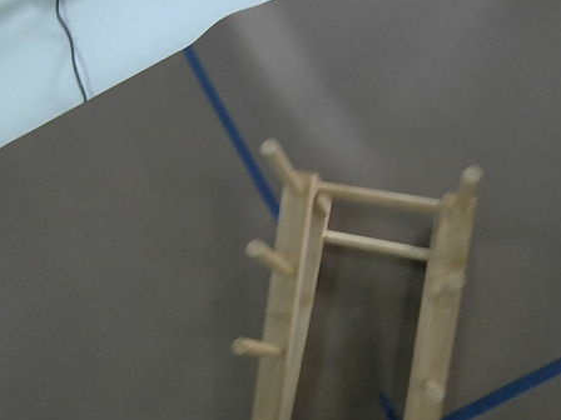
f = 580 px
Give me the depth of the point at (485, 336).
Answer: Around 0.435m.
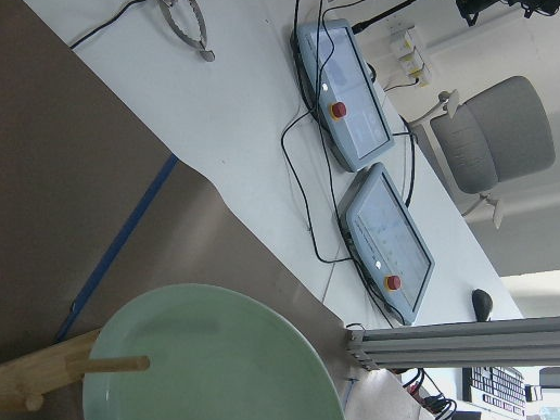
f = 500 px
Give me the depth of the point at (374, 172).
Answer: Around 1.032m.
